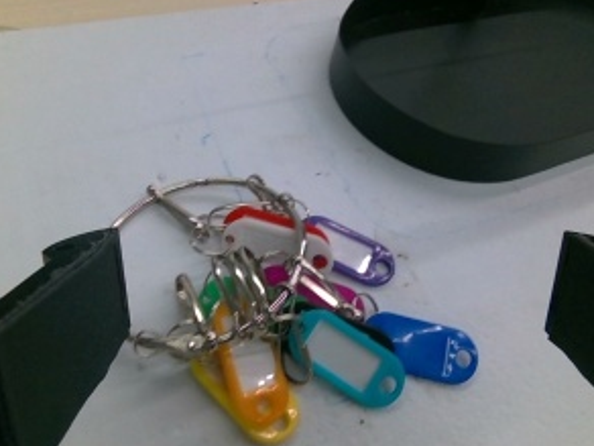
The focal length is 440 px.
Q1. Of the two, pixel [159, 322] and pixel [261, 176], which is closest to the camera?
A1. pixel [159, 322]

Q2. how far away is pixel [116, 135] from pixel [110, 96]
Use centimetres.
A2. 3.0

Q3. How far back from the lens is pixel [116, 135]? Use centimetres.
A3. 22.7

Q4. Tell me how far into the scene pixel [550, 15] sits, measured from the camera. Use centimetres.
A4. 34.5

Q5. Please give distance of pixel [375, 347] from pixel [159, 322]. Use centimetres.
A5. 8.5

